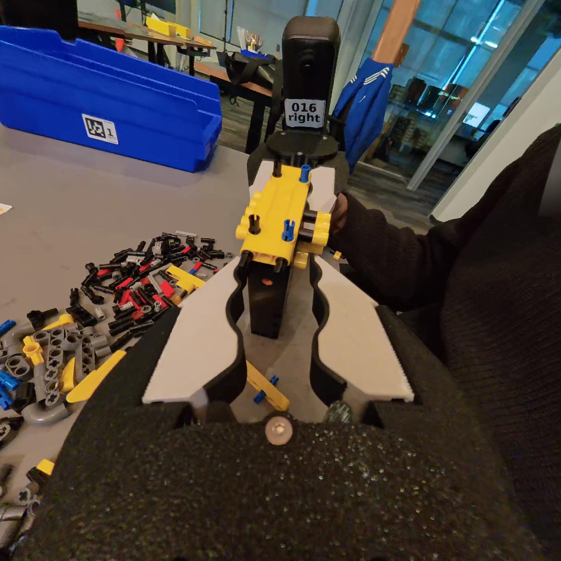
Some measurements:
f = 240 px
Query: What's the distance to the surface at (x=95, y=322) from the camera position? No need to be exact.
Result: About 17 cm
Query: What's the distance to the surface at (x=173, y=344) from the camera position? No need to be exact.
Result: About 8 cm
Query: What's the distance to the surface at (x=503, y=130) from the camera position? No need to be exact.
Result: About 214 cm
